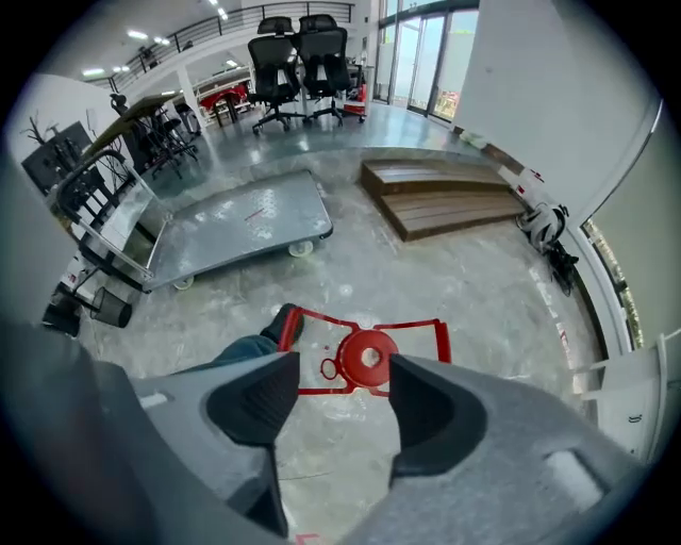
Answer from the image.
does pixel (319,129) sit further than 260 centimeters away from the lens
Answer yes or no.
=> No.
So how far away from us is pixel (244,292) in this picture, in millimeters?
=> 745
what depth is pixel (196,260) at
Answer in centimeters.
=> 61
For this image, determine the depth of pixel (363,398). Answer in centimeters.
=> 54
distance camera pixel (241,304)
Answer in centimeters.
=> 71
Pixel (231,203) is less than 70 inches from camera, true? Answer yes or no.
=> Yes.
